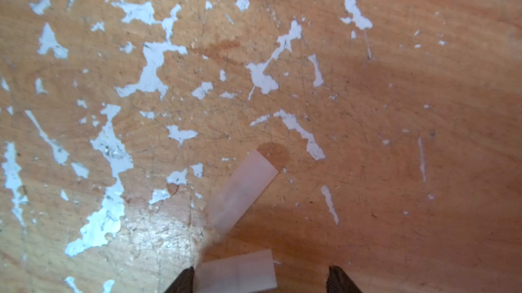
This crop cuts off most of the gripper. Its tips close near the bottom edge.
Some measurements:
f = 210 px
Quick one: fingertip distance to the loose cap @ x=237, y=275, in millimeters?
about 10 mm
